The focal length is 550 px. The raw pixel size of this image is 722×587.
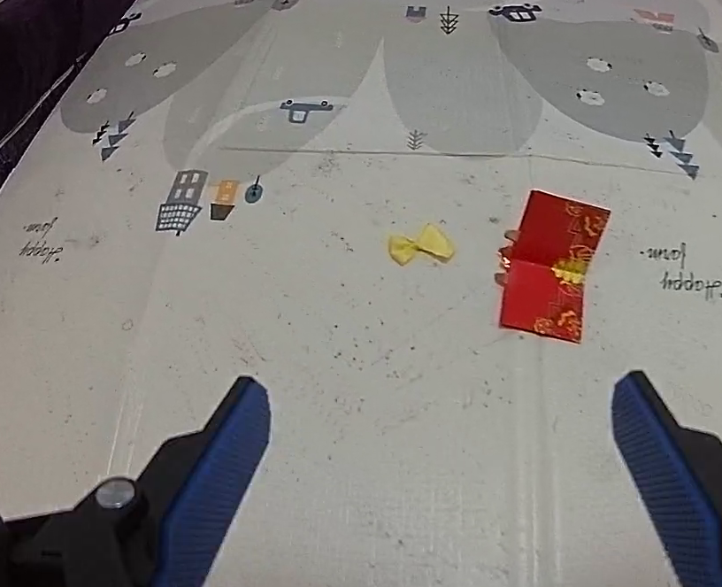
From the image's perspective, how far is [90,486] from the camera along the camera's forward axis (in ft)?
1.536

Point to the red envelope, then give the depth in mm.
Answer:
(554, 266), 554 mm

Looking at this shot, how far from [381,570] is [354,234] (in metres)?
0.352

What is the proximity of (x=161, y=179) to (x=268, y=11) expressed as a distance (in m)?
0.431

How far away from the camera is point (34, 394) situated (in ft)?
1.716

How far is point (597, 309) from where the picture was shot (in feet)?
1.748

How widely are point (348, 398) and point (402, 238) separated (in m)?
0.190

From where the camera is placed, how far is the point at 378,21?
0.838m

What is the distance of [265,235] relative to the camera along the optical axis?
23.97 inches

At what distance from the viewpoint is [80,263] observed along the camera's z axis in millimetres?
610

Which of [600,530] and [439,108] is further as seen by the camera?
[439,108]

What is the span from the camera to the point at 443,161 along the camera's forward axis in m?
0.648

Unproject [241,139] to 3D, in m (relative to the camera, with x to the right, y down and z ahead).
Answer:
(-0.164, -0.201, 0.694)

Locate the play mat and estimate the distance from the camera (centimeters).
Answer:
(437,509), 44.7 centimeters

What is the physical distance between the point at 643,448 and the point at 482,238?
50.4 cm

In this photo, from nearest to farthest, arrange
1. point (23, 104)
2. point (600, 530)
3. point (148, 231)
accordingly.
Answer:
point (600, 530) → point (148, 231) → point (23, 104)

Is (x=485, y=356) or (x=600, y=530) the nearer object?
(x=600, y=530)

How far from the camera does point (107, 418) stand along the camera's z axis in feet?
1.660

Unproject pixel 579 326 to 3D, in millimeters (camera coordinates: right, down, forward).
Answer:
(222, 36, 523)
